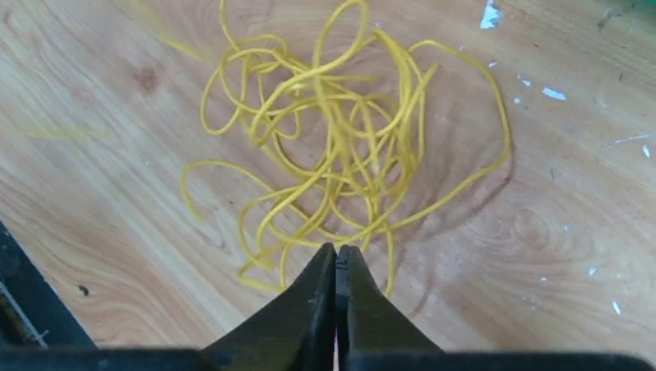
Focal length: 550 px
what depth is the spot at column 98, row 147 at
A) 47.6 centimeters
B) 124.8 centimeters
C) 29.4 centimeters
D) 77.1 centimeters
C)
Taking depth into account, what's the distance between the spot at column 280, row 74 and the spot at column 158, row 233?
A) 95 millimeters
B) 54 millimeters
A)
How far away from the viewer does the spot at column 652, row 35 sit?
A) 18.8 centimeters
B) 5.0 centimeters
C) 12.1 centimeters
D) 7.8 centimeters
A)
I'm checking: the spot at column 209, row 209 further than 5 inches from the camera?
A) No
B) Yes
B)
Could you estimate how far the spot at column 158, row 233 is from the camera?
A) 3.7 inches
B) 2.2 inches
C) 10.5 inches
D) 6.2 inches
C)
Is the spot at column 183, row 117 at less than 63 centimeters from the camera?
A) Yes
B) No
A)
